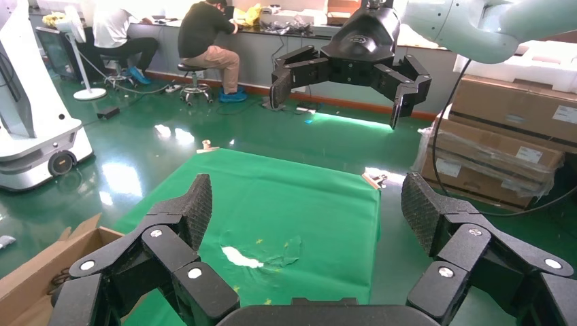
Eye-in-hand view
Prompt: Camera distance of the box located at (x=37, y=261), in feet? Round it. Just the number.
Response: 2

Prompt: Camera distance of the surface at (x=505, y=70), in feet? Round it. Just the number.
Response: 5

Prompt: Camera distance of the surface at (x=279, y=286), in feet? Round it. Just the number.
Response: 2

